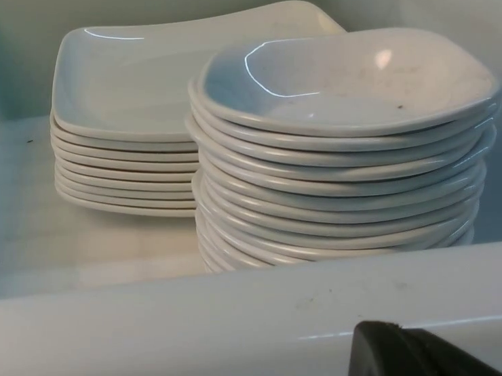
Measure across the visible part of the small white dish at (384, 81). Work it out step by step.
True span ≈ 12.3 cm
Edges: (198, 100), (489, 71)
Span in pixels = √((489 - 198)² + (100 - 71)²) = 292 px
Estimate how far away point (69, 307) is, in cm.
15.4
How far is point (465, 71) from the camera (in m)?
0.271
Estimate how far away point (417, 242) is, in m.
0.245
